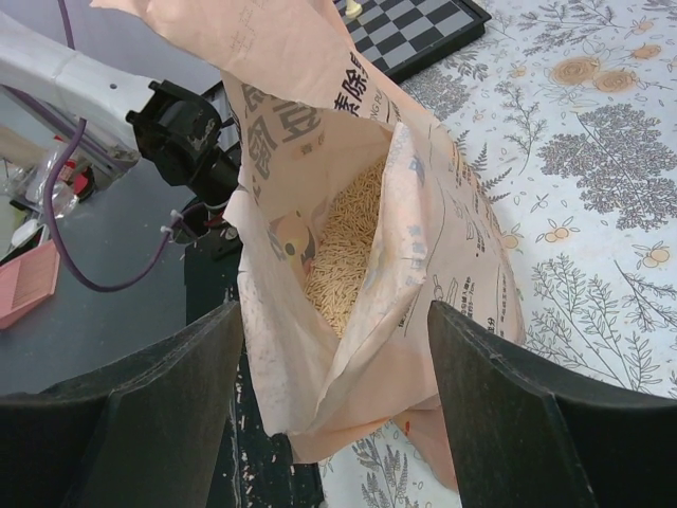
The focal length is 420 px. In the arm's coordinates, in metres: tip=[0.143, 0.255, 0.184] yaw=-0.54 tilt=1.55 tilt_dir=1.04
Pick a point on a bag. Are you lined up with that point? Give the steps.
Bag: at (302, 134)
Where the gripper would land, going straight down: (451, 435)
Gap right in the image ≈ -0.025 m
Gap up in the image ≈ 0.128 m
Image right, in the arm's axes = (cos(yaw), sin(yaw)) = (cos(-0.54), sin(-0.54)) = (0.858, -0.514)
Image up, in the arm's axes = (-sin(yaw), cos(yaw)) = (0.514, 0.858)
Move = gap right × image right + gap up × image up = -0.025 × (0.858, -0.514) + 0.128 × (0.514, 0.858) = (0.044, 0.123) m
New position = tip + move = (0.143, 0.255) + (0.044, 0.123) = (0.187, 0.378) m
Length of the move = √(0.044² + 0.123²) = 0.131 m
Lined up (within 0.02 m)? 0.131 ≥ 0.02, so no
